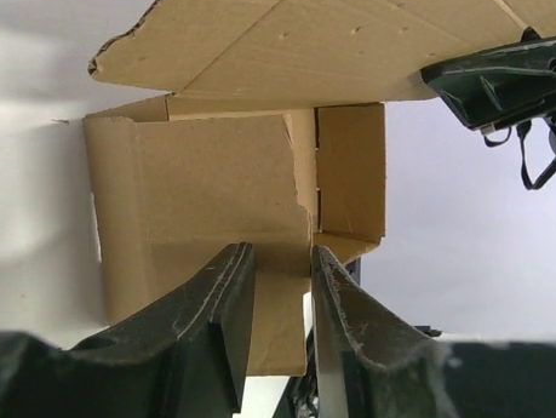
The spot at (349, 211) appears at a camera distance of 33 centimeters.
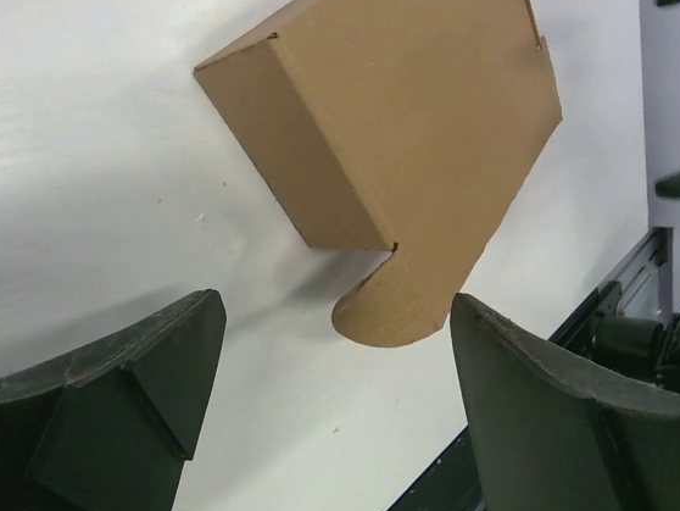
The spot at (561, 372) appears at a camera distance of 8 centimeters.
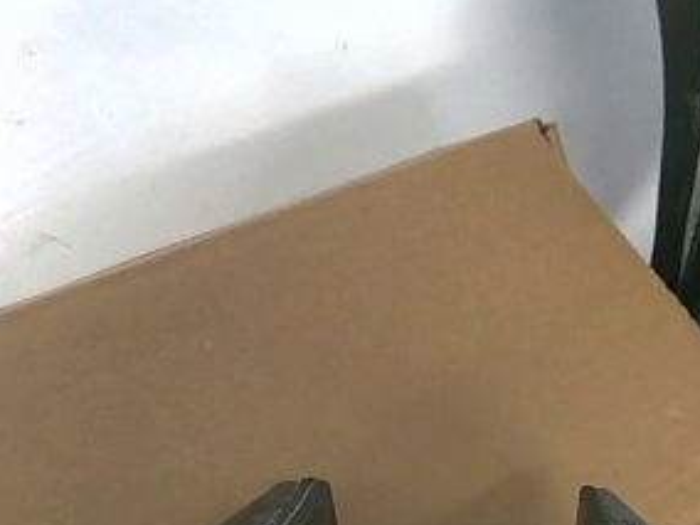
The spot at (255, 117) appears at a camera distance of 24 centimeters.
